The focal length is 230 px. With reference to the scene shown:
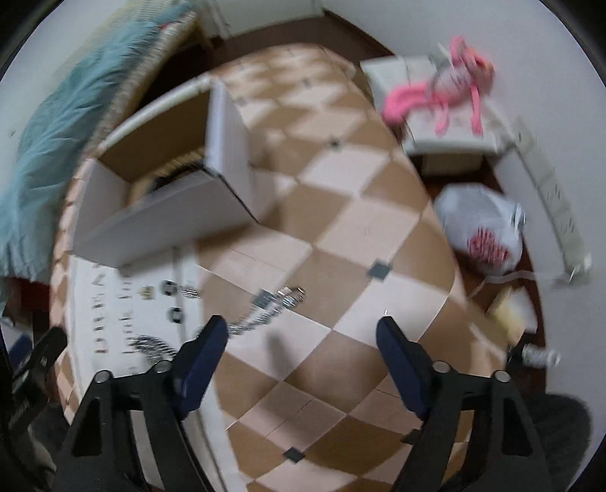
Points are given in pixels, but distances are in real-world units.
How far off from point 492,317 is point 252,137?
0.66 meters

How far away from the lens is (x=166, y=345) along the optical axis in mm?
167

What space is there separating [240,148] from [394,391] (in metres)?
0.22

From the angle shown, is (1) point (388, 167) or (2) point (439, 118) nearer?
(1) point (388, 167)

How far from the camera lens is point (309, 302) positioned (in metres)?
0.16

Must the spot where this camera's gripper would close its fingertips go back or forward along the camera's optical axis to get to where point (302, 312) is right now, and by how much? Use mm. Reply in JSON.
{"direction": "forward", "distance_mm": 28}

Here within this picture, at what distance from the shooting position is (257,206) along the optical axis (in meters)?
0.19

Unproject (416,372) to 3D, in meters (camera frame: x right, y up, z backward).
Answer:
(0.041, -0.041, -0.068)

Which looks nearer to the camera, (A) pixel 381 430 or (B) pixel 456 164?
(A) pixel 381 430

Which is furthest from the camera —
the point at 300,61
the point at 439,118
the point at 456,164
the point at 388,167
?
the point at 456,164

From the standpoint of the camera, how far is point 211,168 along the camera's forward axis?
0.12 m

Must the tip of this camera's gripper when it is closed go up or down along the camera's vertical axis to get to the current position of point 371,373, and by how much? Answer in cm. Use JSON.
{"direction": "down", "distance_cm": 3.8}

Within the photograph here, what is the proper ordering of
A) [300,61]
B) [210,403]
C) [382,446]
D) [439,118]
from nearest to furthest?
[382,446] < [210,403] < [300,61] < [439,118]

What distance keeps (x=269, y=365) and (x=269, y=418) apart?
0.138ft

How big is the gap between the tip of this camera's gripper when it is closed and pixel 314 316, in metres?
0.03

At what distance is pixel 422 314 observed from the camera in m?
0.13

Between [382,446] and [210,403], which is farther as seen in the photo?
[210,403]

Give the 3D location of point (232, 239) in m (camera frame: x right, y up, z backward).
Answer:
(-0.055, 0.015, -0.183)

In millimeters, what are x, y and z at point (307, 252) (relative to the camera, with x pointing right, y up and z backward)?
(5, 4, -169)

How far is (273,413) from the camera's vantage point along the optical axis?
13.9cm

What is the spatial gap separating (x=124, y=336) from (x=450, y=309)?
285 mm

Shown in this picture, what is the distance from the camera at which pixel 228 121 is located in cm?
15.4

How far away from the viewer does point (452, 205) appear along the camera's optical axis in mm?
506

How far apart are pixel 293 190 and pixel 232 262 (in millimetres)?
75

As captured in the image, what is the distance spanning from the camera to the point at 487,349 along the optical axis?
0.15 m

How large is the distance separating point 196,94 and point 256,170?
9.8cm

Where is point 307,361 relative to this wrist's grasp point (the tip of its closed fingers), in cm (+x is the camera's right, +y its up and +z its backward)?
(0.3, -3.3, -1.8)
